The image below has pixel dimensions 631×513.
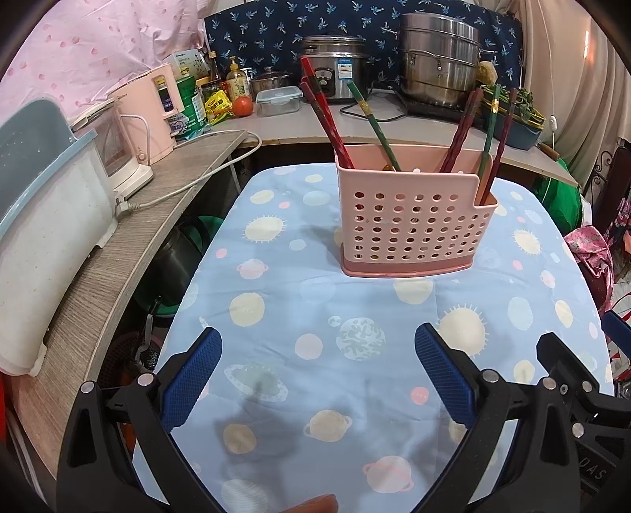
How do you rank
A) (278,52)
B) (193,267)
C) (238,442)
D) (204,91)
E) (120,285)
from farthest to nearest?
(278,52) → (204,91) → (193,267) → (120,285) → (238,442)

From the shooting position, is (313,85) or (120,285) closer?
(313,85)

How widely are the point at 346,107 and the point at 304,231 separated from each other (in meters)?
0.56

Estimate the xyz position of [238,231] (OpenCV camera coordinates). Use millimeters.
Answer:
(-129, -40, 383)

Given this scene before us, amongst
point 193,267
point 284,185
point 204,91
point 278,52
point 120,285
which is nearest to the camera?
point 120,285

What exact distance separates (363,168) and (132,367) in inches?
27.35

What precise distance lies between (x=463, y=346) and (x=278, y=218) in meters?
0.33

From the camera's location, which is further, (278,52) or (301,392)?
(278,52)

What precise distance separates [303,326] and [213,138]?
53.2 centimetres

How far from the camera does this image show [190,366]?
7.6 centimetres

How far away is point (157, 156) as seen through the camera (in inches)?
19.28

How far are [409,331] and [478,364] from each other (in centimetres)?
9.4

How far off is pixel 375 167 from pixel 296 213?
0.18m

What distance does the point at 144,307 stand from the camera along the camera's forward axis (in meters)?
0.48

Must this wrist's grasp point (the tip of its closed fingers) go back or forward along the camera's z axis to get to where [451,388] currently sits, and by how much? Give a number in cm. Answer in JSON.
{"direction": "back", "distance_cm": 6.0}

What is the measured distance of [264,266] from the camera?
0.33m

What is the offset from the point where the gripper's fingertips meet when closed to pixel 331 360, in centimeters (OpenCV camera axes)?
(1.6, 7.3, 10.5)

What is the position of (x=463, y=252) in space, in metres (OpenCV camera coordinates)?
(0.188, -0.004, 0.269)

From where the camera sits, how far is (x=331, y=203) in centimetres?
40.8

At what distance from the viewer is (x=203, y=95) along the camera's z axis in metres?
0.72

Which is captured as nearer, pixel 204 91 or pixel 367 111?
pixel 367 111

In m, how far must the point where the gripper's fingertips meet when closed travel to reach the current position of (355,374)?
0.13

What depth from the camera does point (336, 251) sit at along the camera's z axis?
13.13 inches

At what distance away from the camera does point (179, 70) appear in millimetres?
646

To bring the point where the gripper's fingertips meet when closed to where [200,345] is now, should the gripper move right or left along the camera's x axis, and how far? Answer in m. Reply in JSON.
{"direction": "left", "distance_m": 0.048}

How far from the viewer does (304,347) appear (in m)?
0.25

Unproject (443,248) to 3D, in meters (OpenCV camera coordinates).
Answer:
(0.151, -0.008, 0.260)
